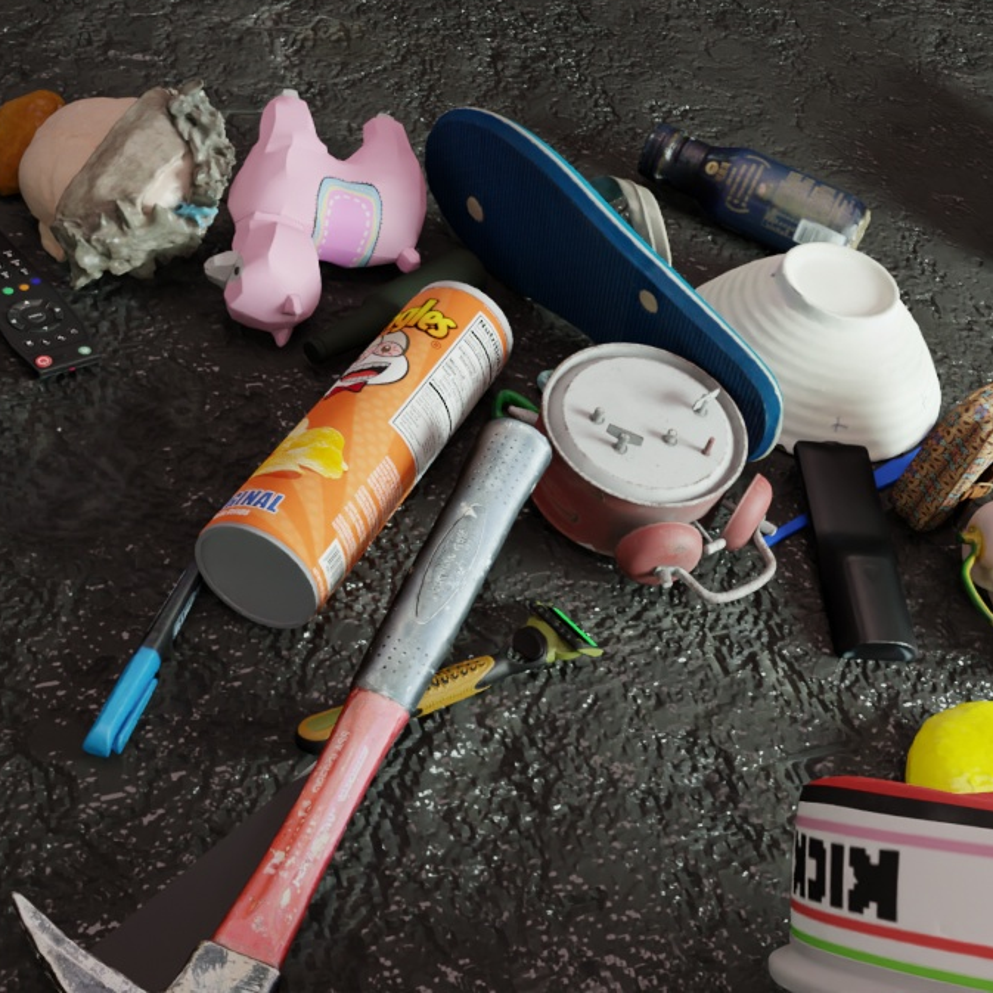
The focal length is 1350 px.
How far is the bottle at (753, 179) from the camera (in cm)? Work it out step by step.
Edges: (644, 145), (860, 244)
Actual size across the view ≈ 16.3 cm
Size in pixels = √((860 − 644)² + (244 − 145)²) = 238 px
Depth = focal length × actual size / size in pixels = 1350 × 16.3 / 238 = 92.5 cm
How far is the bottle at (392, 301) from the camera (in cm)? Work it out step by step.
Edges: (304, 351), (478, 260)
Actual size across the view ≈ 11.2 cm
Size in pixels = √((478 − 304)² + (351 − 260)²) = 196 px
Depth = focal length × actual size / size in pixels = 1350 × 11.2 / 196 = 77.1 cm
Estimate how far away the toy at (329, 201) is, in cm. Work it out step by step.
Edges: (284, 89), (283, 344)
Actual size across the view ≈ 14.8 cm
Size in pixels = √((284 − 283)² + (344 − 89)²) = 255 px
Depth = focal length × actual size / size in pixels = 1350 × 14.8 / 255 = 78.4 cm
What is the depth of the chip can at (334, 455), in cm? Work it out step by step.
Edges: (483, 293), (231, 608)
Actual size across the view ≈ 20.1 cm
Size in pixels = √((483 − 231)² + (608 − 293)²) = 403 px
Depth = focal length × actual size / size in pixels = 1350 × 20.1 / 403 = 67.3 cm
